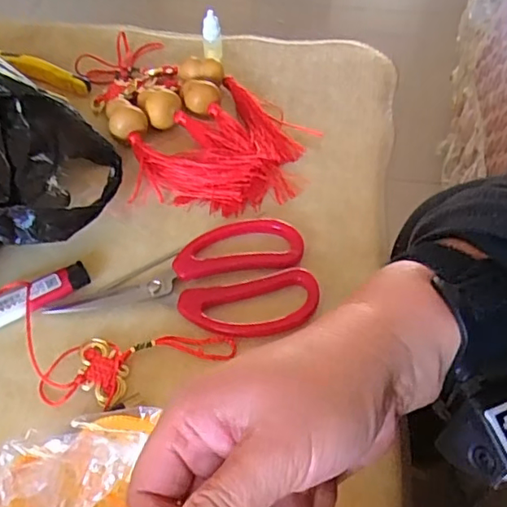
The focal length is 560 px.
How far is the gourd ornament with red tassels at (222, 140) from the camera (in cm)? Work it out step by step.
Opposite edges: (74, 63), (303, 153)
Actual span ≈ 22.4 cm
Span in the image = √((303 − 74)² + (153 − 63)²) = 246 px
Distance from the camera = focal length × actual span ÷ span in the image = 560 × 22.4 ÷ 246 = 51.0 cm
